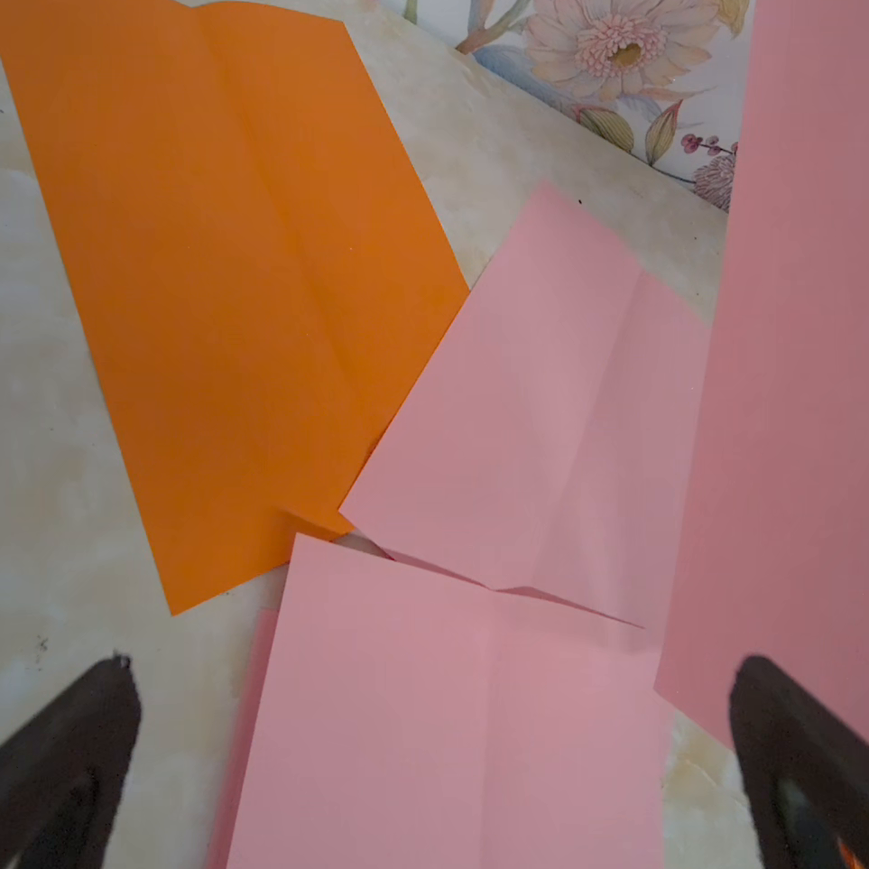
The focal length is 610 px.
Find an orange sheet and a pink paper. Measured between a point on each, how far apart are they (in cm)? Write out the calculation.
Orange sheet: at (260, 265), depth: about 30.9 cm
Pink paper: at (525, 472), depth: about 33.5 cm
Offset across the image: about 17.3 cm
Depth offset = 33.5 - 30.9 = 2.6 cm
Distance = sqrt(offset across the image^2 + depth offset^2) = sqrt(17.3^2 + 2.6^2) = 17.5 cm
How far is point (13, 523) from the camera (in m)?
0.219
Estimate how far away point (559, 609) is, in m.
0.310
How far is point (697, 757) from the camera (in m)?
0.317
